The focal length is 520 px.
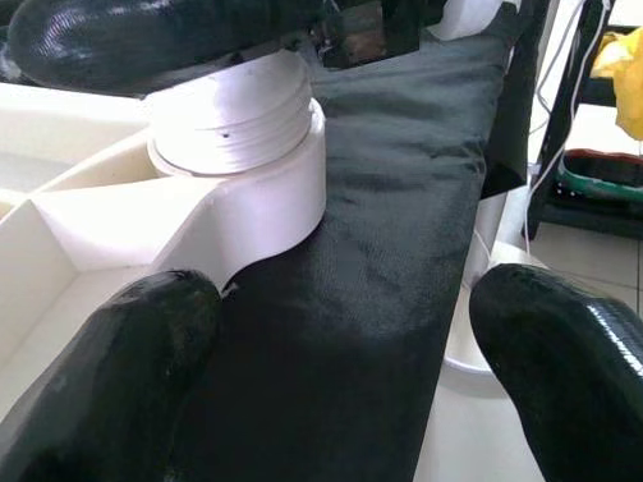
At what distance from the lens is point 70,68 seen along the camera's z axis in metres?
0.086

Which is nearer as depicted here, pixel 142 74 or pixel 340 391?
pixel 142 74

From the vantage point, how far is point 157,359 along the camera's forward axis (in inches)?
2.78

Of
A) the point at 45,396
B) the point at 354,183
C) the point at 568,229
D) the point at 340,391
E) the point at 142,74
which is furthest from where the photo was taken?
the point at 568,229

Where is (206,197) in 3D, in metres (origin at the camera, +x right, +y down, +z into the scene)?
(-0.032, -0.012, 0.145)

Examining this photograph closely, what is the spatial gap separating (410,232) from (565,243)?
2.732ft

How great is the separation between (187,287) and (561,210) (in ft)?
2.975

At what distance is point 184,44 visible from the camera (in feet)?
0.284

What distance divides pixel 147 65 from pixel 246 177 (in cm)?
6.2

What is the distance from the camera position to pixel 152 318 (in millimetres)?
75

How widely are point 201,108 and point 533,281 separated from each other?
8.8 centimetres

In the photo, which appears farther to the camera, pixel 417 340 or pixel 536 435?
pixel 417 340

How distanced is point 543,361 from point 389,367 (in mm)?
73

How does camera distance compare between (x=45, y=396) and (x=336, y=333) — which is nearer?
(x=45, y=396)

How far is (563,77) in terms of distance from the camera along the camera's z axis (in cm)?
72.8

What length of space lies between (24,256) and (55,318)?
2.1 centimetres

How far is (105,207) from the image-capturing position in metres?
0.150

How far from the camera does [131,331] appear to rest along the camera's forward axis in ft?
0.231

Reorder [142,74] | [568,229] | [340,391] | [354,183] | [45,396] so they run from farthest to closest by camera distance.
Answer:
1. [568,229]
2. [354,183]
3. [340,391]
4. [142,74]
5. [45,396]

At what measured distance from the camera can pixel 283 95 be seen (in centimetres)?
13.8

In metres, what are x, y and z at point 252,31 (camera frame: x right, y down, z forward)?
(-0.012, -0.037, 0.092)

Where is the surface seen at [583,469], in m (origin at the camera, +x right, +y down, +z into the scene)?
(0.034, 0.030, 0.068)

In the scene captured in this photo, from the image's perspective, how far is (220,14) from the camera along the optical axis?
8.6 centimetres
